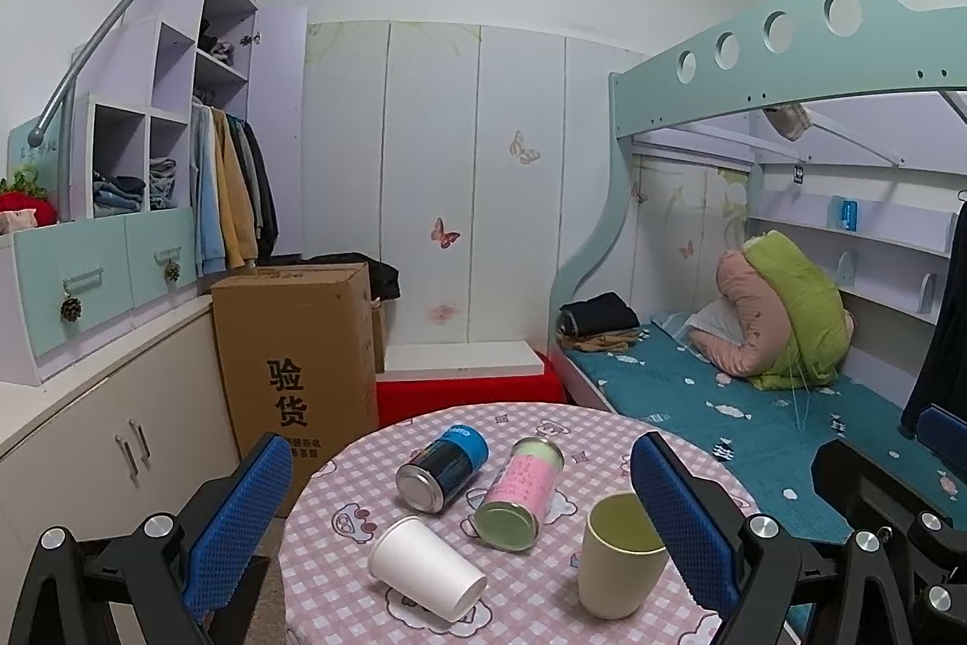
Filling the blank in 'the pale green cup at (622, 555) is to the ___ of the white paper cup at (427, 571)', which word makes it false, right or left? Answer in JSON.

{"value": "left"}

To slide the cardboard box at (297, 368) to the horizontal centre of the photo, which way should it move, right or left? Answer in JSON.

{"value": "right"}

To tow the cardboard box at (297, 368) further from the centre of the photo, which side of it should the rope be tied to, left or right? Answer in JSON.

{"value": "left"}

